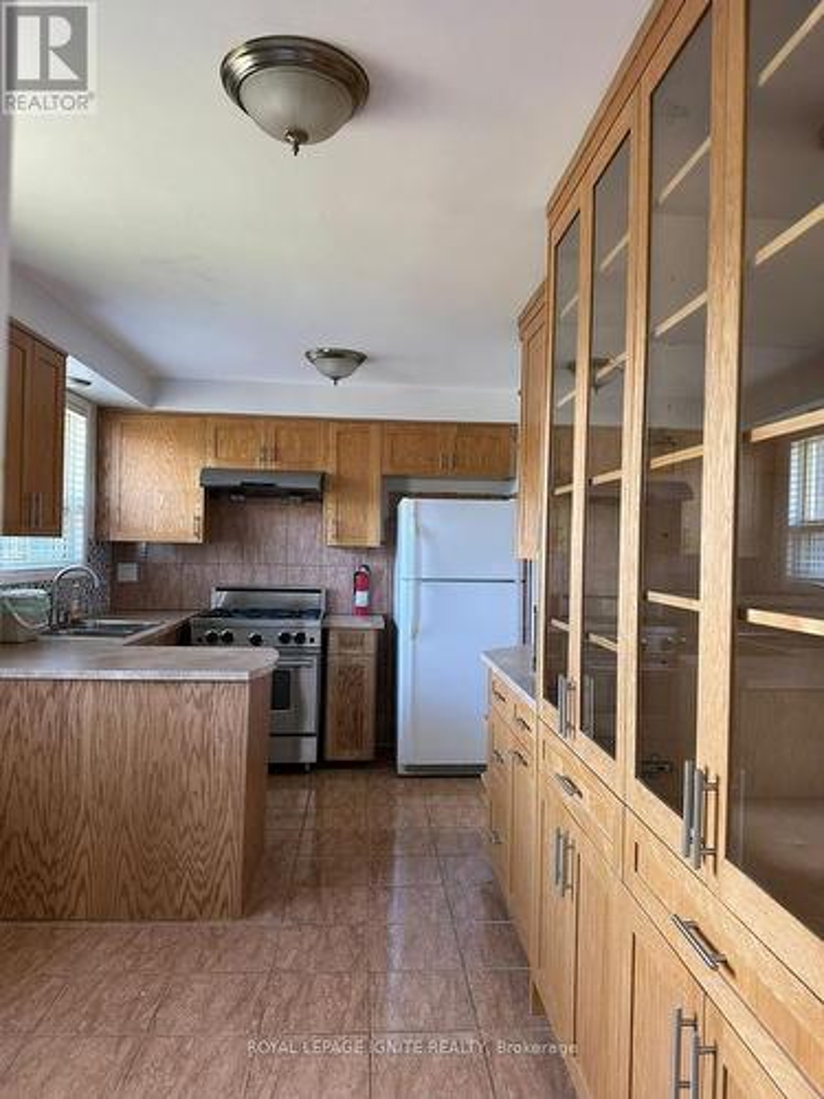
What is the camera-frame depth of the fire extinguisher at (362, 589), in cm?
504.7
